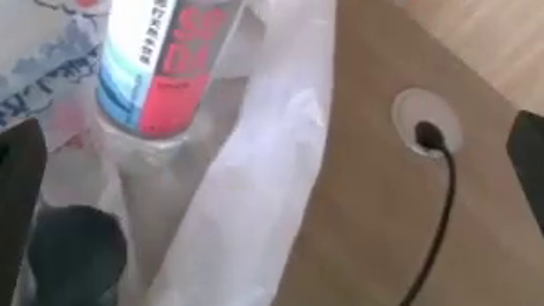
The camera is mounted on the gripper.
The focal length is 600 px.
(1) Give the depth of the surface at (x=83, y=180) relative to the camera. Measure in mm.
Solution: ~305 mm
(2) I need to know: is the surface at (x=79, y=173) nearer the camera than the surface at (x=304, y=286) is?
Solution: yes
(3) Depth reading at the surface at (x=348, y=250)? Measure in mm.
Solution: ~404 mm
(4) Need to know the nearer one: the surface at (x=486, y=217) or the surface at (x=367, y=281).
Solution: the surface at (x=367, y=281)
